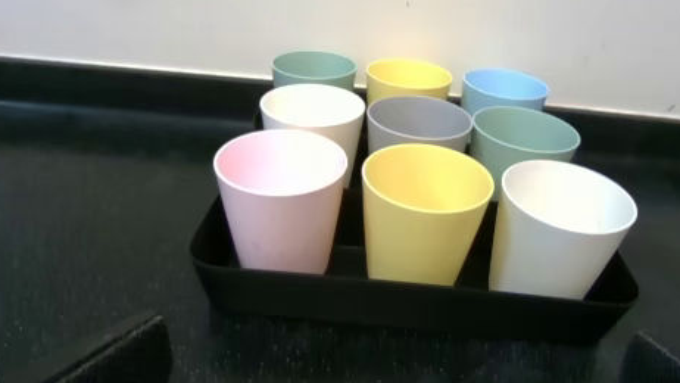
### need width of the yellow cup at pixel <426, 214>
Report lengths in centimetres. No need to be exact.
About 7 centimetres.

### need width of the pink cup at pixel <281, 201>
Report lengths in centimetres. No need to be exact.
About 7 centimetres.

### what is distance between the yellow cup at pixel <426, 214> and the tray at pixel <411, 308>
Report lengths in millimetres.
About 62 millimetres.

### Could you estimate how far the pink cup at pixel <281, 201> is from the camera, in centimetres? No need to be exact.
About 25 centimetres.

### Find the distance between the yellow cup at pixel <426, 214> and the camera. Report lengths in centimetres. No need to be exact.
About 25 centimetres.

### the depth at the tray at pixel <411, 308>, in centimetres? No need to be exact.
About 28 centimetres.

